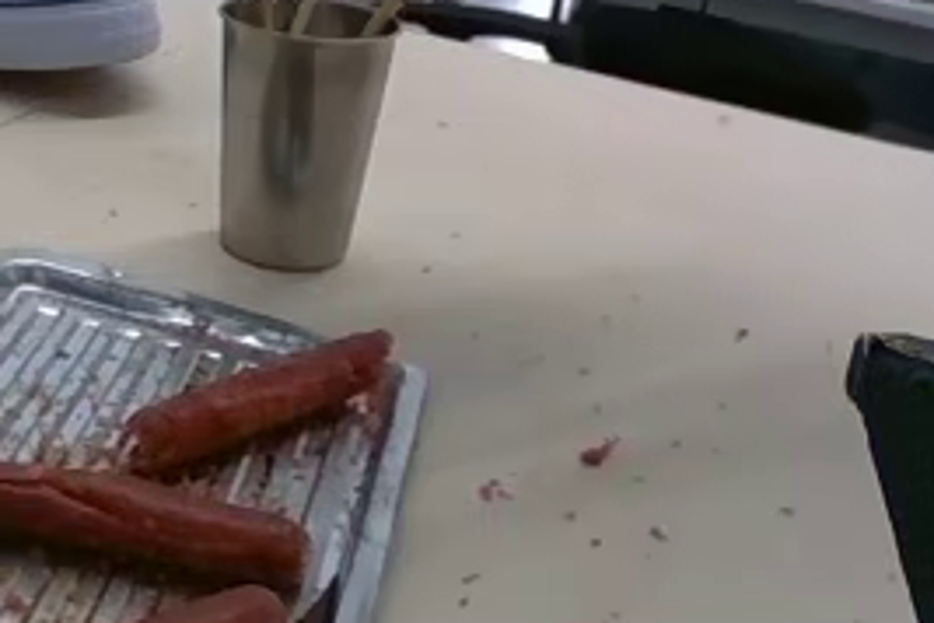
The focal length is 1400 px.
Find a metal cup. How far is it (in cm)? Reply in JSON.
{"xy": [306, 92], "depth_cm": 46.7}
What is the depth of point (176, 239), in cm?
51.2
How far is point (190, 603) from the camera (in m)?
0.29
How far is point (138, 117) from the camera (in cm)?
63.3
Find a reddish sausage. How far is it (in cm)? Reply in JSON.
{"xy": [64, 509], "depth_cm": 31.8}
